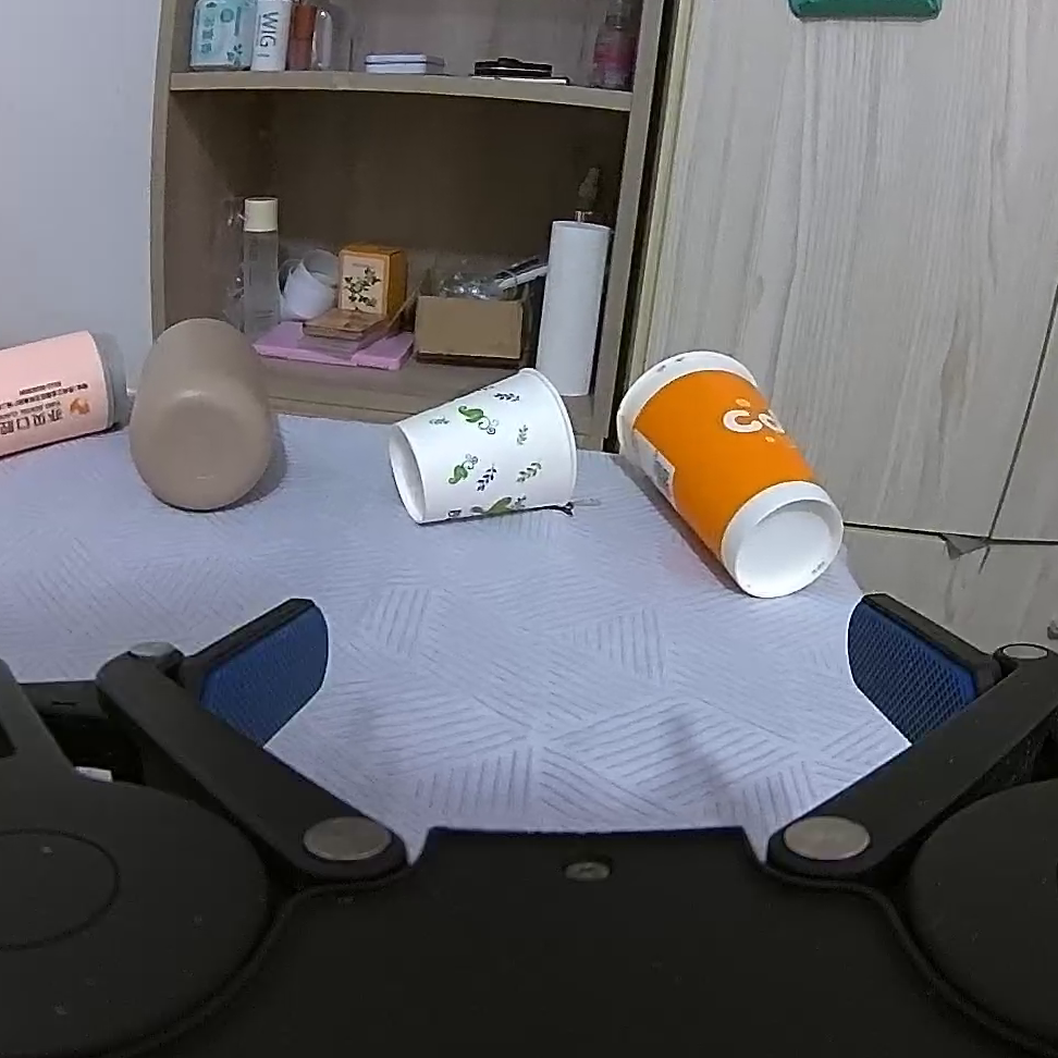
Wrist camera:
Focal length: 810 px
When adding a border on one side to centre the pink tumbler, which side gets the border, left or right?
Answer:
Left.
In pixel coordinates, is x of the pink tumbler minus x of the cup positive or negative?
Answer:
Negative.
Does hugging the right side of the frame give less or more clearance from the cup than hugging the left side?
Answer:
Less.
